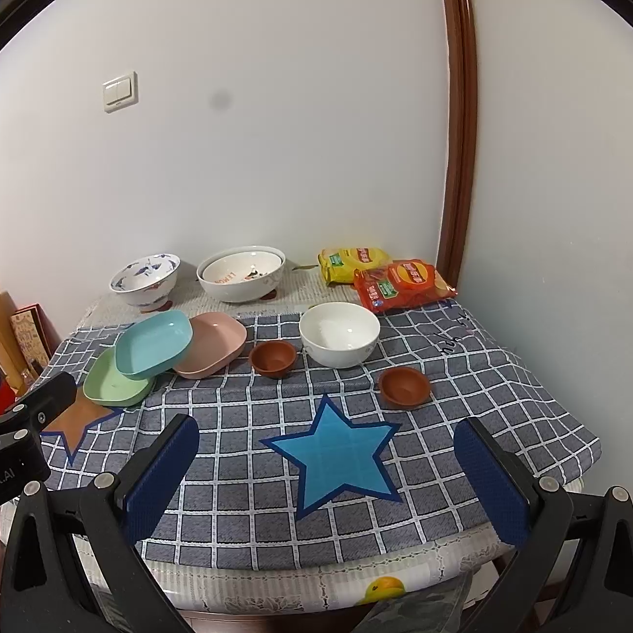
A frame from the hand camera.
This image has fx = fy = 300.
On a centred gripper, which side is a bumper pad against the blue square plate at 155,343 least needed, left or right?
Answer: Right
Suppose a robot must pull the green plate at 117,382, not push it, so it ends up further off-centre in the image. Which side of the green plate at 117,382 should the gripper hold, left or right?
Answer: Left
